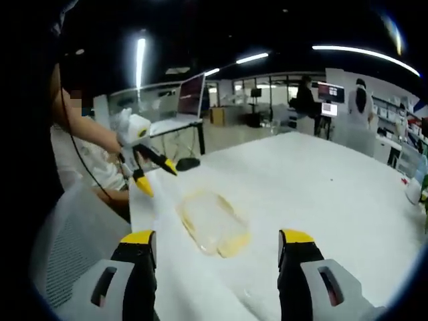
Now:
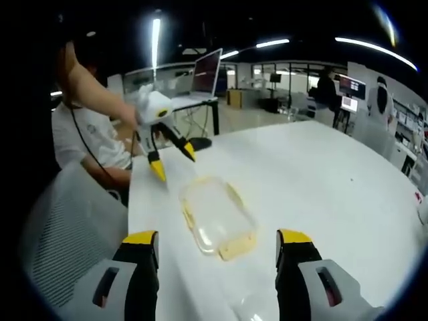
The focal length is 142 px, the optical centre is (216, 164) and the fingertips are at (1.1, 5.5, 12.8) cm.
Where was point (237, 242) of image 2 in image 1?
[233, 242]
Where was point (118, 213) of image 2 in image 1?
[122, 228]
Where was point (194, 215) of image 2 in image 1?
[194, 223]
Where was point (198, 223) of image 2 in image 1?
[197, 230]
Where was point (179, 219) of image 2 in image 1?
[179, 227]
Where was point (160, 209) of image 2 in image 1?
[161, 221]
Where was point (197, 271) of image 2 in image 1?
[201, 268]
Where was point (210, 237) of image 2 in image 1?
[209, 240]
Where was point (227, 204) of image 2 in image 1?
[220, 213]
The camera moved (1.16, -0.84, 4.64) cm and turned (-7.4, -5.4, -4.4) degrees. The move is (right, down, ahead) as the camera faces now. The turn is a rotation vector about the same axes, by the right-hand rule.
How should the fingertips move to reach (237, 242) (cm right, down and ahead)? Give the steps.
Same point in image 1: (233, 242)
Lens distortion: significant, but it mostly cancels in the depth
Without the rotation = (233, 242) rotated by (7.4, 5.4, 4.4) degrees = (240, 222)
Parallax in y = 222 − 242 = -20 px
Pixels from centre = 222 − 164 = 58 px
Depth = (focal length × move down − pixels from centre × move ahead) / parallax = (142 × (-0.84) − 58 × 4.64) / (-20) = (-119.28 − 269.12) / (-20) = -388.4 / (-20) = 19.4 cm
Right of the camera ≈ 3.2 cm
Down from the camera ≈ 12.0 cm
From the fingertips = (right, down, depth) − fingertips = (3.2, 12.0, 19.4) − (1.1, 5.5, 12.8) = (2.1, 6.5, 6.6) cm
Between the fingers? no
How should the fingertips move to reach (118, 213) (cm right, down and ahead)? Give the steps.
Same point in image 1: (122, 228)
Lens distortion: significant, but it mostly cancels in the depth
Without the rotation = (122, 228) rotated by (7.4, 5.4, 4.4) degrees = (140, 198)
Parallax in x = 140 − 118 = 22 px
Pixels from centre = 140 − 216 = -76 px
Depth = (focal length × move right − pixels from centre × move ahead) / parallax = (142 × 1.16 − (-76) × 4.64) / 22 = (164.72 − (-352.64)) / 22 = 517.36 / 22 = 23.5 cm
Right of the camera ≈ -20.7 cm
Down from the camera ≈ 10.4 cm
From the fingertips = (right, down, depth) − fingertips = (-20.7, 10.4, 23.5) − (1.1, 5.5, 12.8) = (-21.8, 4.9, 10.7) cm
Between the fingers? no
